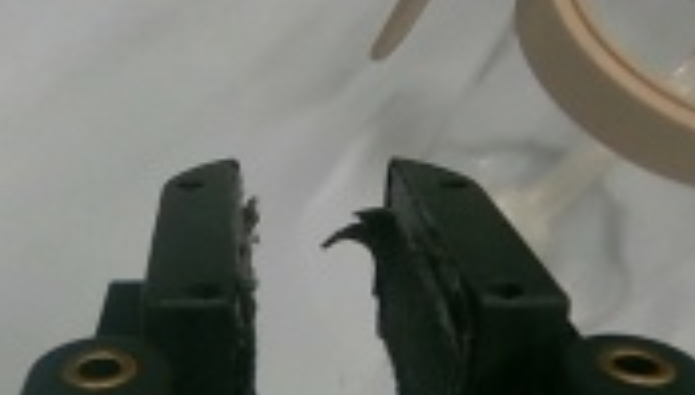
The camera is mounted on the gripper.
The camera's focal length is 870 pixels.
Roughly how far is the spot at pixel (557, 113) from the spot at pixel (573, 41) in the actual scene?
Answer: 0.024 metres
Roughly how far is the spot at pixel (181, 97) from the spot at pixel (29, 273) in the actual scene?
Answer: 0.081 metres
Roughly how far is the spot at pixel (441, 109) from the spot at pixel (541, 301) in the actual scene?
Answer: 0.238 metres
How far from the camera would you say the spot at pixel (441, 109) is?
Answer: 0.312 metres
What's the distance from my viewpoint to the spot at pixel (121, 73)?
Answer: 0.276 metres
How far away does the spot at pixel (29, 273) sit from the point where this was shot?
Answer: 0.225 metres
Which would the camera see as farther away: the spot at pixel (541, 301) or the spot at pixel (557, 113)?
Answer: The spot at pixel (557, 113)
